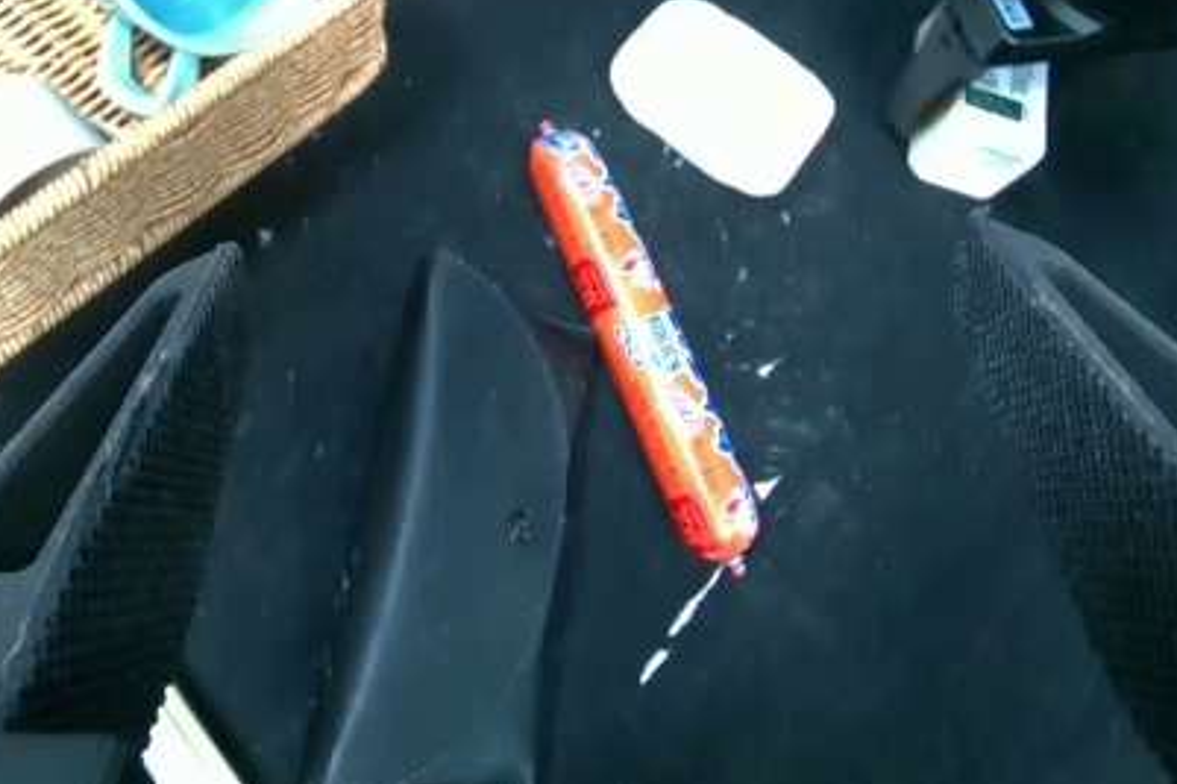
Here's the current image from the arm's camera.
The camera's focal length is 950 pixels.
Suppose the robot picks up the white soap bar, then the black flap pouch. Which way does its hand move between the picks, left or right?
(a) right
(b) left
(b)
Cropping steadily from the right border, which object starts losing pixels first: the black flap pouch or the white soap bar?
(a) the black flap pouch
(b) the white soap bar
(b)
